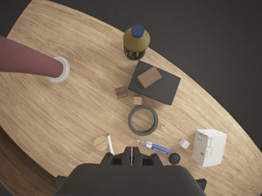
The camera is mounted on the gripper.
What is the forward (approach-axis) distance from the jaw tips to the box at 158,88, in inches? 9.2 inches forward.
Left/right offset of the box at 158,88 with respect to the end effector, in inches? Roughly 2.9 inches to the right for the box at 158,88.
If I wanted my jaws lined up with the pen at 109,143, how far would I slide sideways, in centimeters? About 7.5 centimeters to the left.
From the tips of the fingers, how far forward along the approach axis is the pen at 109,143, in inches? The pen at 109,143 is 10.5 inches ahead.
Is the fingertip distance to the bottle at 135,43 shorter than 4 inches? no
